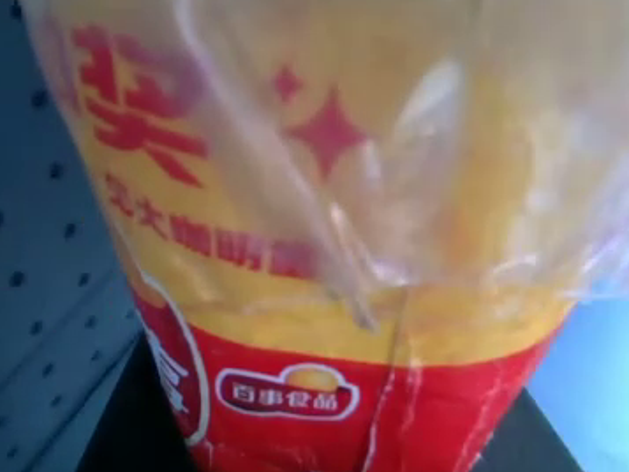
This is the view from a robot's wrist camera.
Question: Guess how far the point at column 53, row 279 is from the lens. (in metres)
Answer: 0.179 m

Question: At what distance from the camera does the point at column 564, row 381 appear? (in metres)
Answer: 0.295 m

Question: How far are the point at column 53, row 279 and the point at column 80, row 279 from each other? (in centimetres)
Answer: 1.5 cm

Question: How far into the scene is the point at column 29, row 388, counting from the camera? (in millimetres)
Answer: 190 mm

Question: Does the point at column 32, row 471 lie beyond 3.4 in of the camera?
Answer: yes

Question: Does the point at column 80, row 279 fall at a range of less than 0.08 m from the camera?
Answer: no

